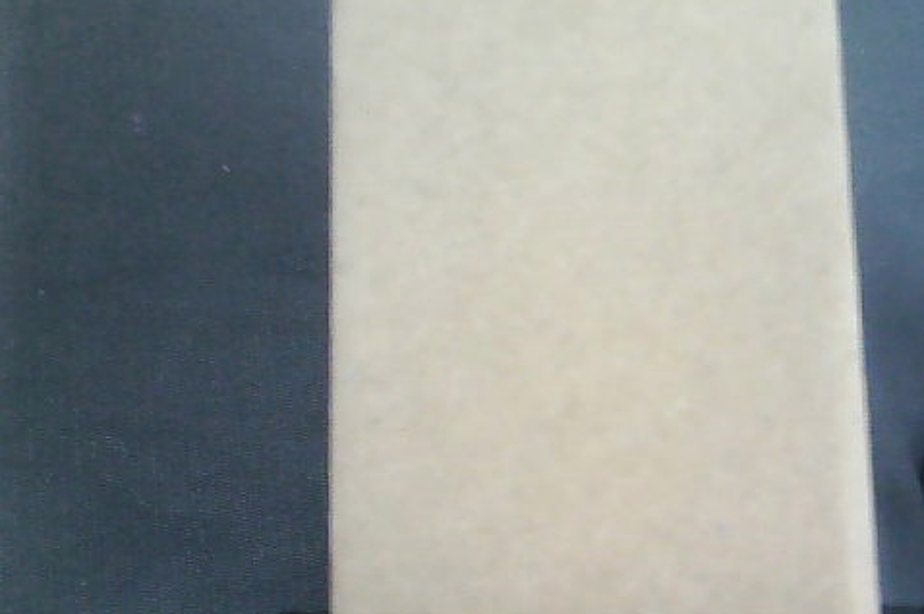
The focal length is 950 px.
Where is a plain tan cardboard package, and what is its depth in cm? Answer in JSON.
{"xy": [606, 605], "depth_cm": 8.0}
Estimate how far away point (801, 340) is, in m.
0.08
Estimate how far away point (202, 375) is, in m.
0.35
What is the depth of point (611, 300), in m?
0.09
